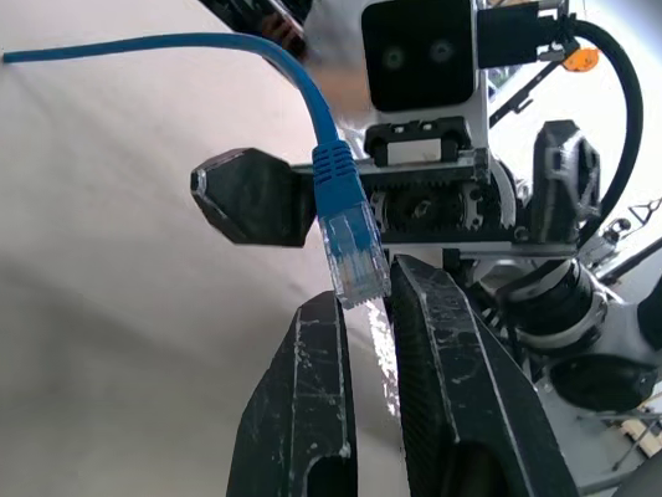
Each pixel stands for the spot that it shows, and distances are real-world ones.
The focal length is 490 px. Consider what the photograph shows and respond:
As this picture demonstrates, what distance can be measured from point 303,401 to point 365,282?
0.113 ft

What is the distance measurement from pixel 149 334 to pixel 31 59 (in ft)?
0.498

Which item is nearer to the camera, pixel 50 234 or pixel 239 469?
pixel 239 469

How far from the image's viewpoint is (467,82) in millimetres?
177

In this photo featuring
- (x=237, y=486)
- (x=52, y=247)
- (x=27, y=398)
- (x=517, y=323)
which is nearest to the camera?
(x=237, y=486)

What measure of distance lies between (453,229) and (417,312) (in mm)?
103

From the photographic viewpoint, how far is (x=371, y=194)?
191 millimetres

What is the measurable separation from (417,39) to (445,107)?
26 mm

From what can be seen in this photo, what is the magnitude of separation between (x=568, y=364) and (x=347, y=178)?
0.913 ft

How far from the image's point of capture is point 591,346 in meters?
0.315

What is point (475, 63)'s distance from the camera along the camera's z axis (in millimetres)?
175

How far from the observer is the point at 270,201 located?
0.567 ft

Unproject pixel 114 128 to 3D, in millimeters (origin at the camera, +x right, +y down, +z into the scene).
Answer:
(-112, -62, 254)

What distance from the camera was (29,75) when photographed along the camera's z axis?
22.9cm

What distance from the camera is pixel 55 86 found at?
0.784ft

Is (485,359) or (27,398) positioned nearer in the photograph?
(485,359)

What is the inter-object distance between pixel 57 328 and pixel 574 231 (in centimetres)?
16.3

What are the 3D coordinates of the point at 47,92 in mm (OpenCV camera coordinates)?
(-135, -74, 232)

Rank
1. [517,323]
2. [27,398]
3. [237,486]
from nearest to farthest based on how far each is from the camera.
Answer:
[237,486] → [27,398] → [517,323]

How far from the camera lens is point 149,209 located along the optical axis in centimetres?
23.0

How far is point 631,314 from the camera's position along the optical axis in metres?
0.323

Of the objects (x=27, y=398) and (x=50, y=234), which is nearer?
(x=27, y=398)

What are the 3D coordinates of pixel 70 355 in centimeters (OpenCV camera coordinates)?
(-8.0, 3.3, 14.7)
